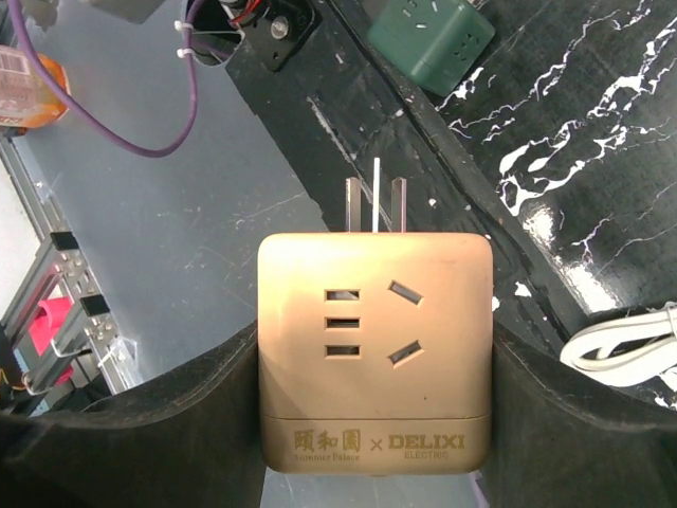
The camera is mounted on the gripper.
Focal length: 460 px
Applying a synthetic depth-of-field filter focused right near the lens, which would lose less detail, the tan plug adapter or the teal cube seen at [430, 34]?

The tan plug adapter

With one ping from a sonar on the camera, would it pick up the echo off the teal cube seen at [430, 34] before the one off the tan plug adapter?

No

